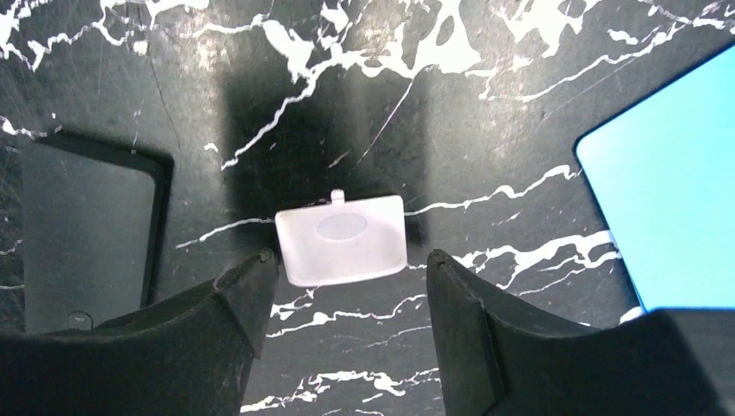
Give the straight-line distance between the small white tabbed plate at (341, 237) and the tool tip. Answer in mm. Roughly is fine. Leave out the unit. 9
